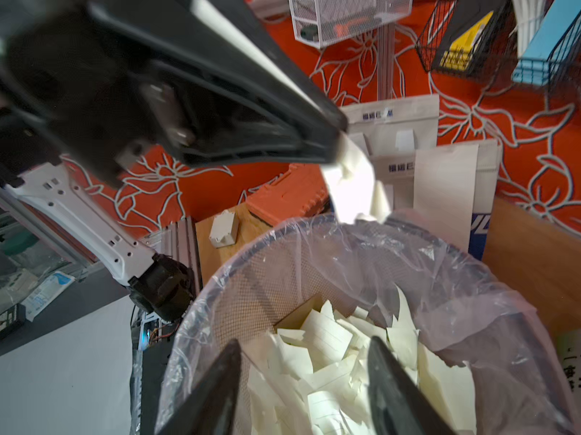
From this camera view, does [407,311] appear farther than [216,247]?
No

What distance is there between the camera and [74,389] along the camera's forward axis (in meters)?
0.473

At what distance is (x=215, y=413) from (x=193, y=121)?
0.323ft

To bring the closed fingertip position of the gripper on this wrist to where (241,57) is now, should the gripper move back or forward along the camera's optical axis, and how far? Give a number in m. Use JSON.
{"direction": "back", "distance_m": 0.018}

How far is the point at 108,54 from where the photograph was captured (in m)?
0.081

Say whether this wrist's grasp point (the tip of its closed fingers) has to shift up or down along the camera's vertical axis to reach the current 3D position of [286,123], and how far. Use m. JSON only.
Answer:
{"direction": "up", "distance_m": 0.079}

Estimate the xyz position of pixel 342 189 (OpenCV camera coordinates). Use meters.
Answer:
(0.020, -0.010, 0.089)

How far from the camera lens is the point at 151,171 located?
26.77 inches

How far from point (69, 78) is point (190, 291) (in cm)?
53.9

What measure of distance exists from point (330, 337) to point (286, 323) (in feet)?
0.182

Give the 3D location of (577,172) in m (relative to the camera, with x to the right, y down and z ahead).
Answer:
(0.543, -0.080, 0.423)

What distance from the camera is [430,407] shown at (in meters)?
0.062

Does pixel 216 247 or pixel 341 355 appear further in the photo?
pixel 216 247

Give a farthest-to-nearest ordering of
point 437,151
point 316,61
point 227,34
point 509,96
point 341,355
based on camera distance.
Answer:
point 316,61 → point 509,96 → point 437,151 → point 341,355 → point 227,34

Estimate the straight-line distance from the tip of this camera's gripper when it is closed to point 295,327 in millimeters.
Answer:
219

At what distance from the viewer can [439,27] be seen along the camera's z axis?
55.1 cm

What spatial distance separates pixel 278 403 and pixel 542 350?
202 millimetres

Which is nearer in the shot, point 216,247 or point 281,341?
point 281,341

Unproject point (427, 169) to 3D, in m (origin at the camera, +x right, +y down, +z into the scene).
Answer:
(0.178, -0.058, 0.303)

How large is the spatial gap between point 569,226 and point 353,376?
0.575 m

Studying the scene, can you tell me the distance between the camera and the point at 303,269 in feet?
0.885

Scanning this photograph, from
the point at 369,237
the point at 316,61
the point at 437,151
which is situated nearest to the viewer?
the point at 369,237

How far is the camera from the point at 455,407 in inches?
7.74

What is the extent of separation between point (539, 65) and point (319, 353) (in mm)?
450

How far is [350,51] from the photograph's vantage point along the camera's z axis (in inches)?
27.61

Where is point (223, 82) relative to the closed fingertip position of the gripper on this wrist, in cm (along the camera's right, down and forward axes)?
(-2.9, -9.0, -1.5)

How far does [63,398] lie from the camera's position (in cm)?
46.5
